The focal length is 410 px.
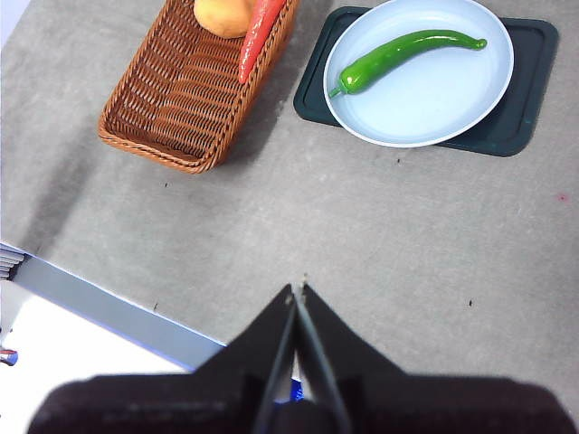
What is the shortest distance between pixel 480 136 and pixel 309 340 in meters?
0.39

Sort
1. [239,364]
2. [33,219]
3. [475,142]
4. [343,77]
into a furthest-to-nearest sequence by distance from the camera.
1. [33,219]
2. [343,77]
3. [475,142]
4. [239,364]

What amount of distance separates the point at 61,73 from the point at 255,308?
531 mm

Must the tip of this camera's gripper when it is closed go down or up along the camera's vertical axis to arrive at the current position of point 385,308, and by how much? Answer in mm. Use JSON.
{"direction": "down", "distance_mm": 63}

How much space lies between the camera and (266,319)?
10.2cm

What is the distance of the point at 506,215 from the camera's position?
1.300 feet

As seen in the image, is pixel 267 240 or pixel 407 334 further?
pixel 267 240

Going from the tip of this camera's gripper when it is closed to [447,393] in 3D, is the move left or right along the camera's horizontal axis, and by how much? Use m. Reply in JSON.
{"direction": "right", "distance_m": 0.019}

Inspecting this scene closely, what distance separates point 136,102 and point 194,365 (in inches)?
13.73

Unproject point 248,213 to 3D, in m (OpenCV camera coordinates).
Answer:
(-0.058, -0.002, 0.487)

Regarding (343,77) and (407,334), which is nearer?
(407,334)

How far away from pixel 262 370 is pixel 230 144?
44.3 cm

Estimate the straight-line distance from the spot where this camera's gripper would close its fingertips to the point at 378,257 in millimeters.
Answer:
311

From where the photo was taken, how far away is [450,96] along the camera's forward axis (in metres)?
0.44

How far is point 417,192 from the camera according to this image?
1.414 feet

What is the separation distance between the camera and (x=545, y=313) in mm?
361

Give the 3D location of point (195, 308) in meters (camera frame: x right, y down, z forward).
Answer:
(-0.116, 0.107, 0.470)

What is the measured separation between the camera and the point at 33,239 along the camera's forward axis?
1.910 feet

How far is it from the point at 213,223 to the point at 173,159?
9.0cm

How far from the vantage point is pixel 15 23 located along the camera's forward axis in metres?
0.77

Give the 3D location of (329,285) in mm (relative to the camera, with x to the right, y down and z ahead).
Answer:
(35, 74, 429)

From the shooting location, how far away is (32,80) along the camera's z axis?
0.70 m

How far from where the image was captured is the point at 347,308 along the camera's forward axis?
41.6 cm

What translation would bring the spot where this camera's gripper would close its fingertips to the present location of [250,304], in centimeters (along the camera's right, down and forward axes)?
(-5.3, 6.9, 32.8)

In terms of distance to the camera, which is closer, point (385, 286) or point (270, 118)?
point (385, 286)

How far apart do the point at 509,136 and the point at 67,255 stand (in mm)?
559

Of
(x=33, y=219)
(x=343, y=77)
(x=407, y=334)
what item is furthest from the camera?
(x=33, y=219)
